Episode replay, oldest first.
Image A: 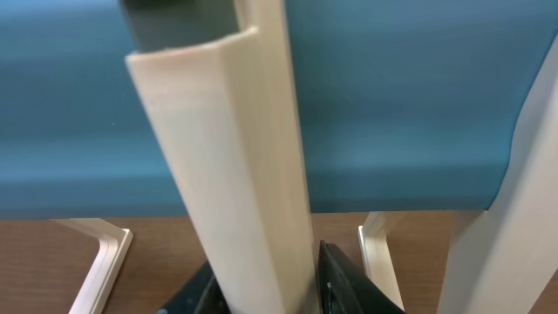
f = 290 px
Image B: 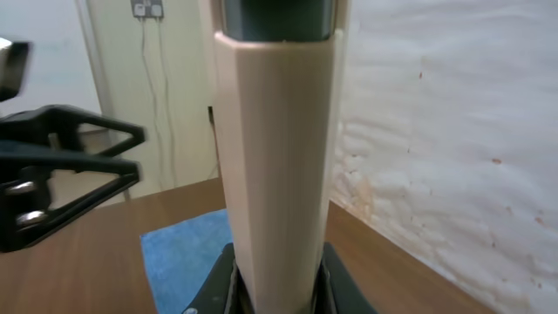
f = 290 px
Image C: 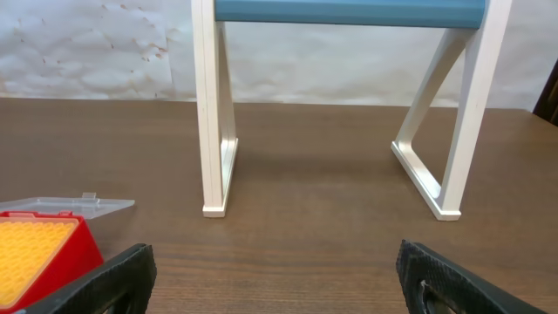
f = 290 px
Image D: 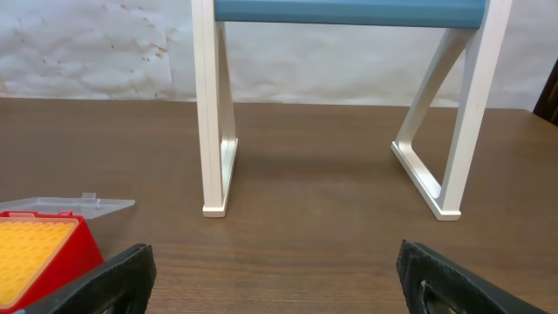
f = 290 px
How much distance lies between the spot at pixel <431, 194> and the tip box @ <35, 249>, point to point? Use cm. 42.4
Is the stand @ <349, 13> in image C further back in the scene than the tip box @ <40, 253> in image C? Yes.
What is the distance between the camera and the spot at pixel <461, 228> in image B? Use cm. 51.4
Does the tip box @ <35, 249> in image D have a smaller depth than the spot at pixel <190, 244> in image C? Yes.
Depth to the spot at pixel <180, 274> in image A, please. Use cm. 31.1
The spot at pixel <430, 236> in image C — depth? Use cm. 33.1
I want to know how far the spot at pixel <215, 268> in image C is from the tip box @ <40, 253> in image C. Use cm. 14.9
